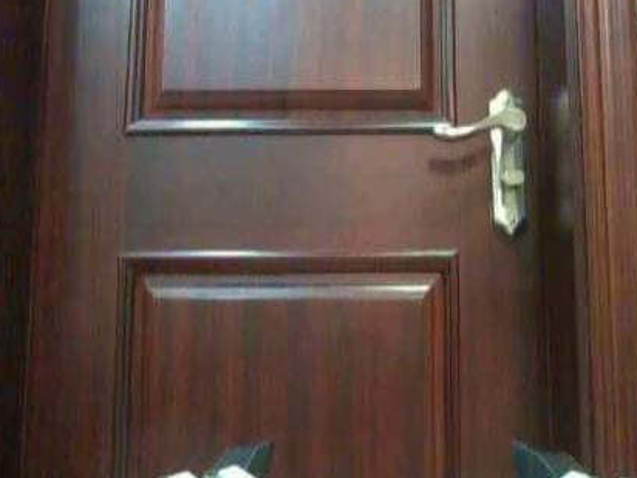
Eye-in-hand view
(1) How far from the camera would you say the spot at pixel [138, 444] is?
Solution: around 644 mm
(2) Give me the depth of the spot at pixel [554, 67].
Solution: around 617 mm
(3) I need the actual distance from the spot at pixel [484, 415] to the spot at pixel [334, 466], not the on-screen one.
Solution: around 195 mm
(4) camera-to-spot at pixel [334, 466] minus camera-to-spot at pixel [608, 365]?
Solution: around 115 mm
